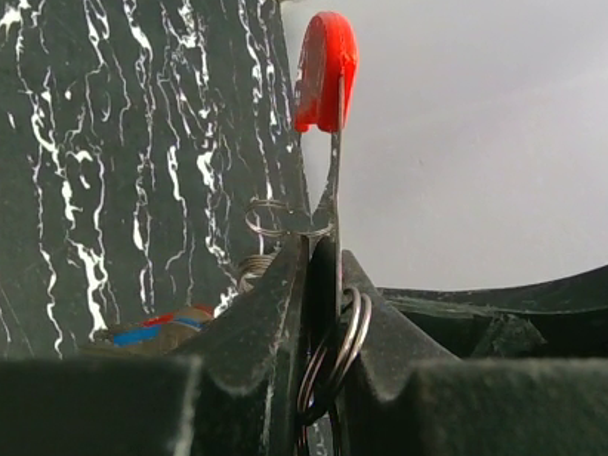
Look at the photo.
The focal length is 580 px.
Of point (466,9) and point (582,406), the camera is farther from point (466,9).
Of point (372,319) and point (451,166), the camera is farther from point (451,166).
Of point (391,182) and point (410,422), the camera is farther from point (391,182).
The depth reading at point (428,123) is 77.5 centimeters.
